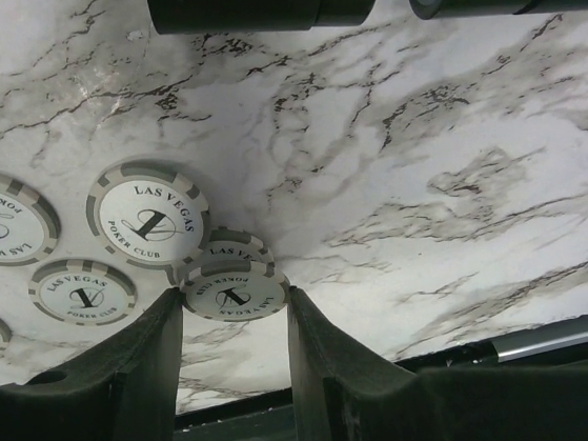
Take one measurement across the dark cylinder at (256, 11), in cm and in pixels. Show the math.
Physical size ≈ 3.9 cm
Edges: (150, 11), (369, 11)
Size in pixels = 369 − 150 = 219 px
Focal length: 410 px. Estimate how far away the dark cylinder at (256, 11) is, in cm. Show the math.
Depth = focal length × physical size ÷ size in pixels = 410 × 3.9 ÷ 219 = 7.3 cm
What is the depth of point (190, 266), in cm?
14.8
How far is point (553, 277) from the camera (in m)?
0.186
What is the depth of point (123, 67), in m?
0.102
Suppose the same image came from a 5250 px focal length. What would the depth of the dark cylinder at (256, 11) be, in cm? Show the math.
Depth = focal length × physical size ÷ size in pixels = 5250 × 3.9 ÷ 219 = 93.5 cm
